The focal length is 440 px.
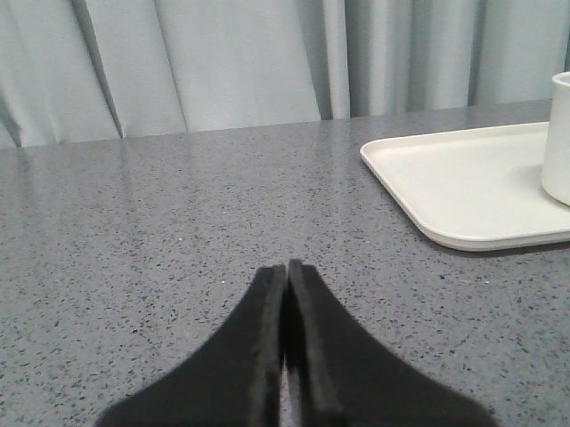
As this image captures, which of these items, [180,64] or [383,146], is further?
[180,64]

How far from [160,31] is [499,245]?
0.463 m

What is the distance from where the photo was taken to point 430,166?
41.5 centimetres

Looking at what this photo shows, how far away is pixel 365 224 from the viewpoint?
1.062ft

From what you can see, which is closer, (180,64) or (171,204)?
(171,204)

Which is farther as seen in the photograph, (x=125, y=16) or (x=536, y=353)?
(x=125, y=16)

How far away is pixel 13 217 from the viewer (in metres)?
0.384

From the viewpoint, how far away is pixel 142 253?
310mm

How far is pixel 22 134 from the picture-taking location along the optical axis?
1.934 ft

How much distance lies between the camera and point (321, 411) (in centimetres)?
5.9

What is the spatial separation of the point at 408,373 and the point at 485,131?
456 millimetres

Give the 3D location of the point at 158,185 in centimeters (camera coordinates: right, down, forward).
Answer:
(-12.6, -0.8, 43.1)

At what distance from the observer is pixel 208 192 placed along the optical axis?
40.5cm

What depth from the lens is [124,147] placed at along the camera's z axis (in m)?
0.560

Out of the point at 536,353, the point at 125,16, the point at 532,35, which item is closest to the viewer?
the point at 536,353

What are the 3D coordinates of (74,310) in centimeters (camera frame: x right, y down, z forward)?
(-12.2, 6.8, 25.5)

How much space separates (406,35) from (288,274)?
56.3 cm

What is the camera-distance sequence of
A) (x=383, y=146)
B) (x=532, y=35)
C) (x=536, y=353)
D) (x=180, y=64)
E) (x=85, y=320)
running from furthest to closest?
(x=532, y=35), (x=180, y=64), (x=383, y=146), (x=85, y=320), (x=536, y=353)

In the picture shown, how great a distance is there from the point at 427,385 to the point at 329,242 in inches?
9.47

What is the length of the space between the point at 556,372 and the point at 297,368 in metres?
0.157

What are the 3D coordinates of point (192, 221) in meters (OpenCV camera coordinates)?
(-0.075, 0.022, 0.351)

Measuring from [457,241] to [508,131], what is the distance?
25.5 centimetres

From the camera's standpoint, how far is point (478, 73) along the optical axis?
64.6cm
